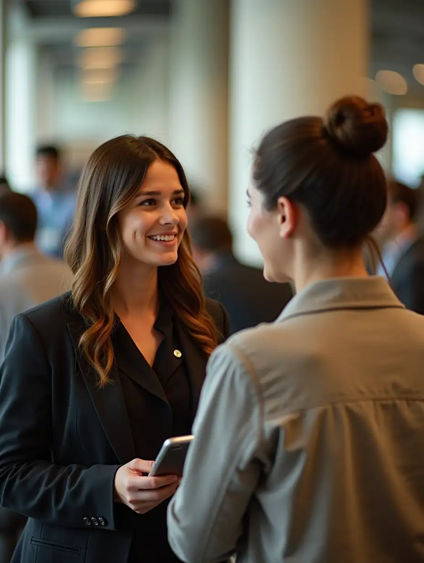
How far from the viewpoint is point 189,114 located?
48.2 feet

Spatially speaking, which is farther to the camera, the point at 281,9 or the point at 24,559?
the point at 281,9

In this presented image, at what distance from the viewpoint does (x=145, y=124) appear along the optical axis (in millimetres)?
27609

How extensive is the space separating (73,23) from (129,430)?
15031 mm

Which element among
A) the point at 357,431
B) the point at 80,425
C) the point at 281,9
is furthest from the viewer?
the point at 281,9

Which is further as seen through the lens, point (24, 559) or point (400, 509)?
point (24, 559)

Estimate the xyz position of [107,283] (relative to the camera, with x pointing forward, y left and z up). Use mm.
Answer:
(2164, 278, -4)

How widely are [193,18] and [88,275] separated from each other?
1292 centimetres

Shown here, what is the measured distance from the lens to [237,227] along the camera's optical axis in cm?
756

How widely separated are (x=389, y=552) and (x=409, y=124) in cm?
2487

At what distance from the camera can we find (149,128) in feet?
86.0

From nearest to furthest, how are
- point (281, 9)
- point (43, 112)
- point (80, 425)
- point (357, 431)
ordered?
1. point (357, 431)
2. point (80, 425)
3. point (281, 9)
4. point (43, 112)

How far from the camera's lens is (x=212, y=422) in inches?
55.6

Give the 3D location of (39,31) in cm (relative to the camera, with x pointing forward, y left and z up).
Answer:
(1655, 350, 506)

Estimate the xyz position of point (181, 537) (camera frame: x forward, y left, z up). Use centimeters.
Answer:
(144, 5, -45)

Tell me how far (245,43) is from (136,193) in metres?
5.08

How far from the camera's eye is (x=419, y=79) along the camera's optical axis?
22656mm

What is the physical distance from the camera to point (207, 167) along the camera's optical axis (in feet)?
47.6

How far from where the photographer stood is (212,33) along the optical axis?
14367 millimetres

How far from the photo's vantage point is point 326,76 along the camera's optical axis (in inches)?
257

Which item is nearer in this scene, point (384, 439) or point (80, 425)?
point (384, 439)

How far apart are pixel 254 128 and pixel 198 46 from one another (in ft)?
26.5

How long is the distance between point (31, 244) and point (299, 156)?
263cm
